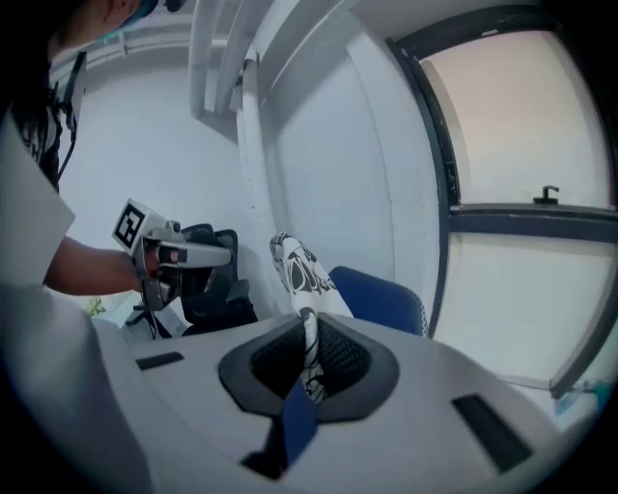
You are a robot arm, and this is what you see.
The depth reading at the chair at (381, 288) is 11.6in.
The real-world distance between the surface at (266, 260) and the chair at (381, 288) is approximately 24.5in.
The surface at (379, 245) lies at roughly 17.6in from the camera.
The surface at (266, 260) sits 30.3in from the camera.
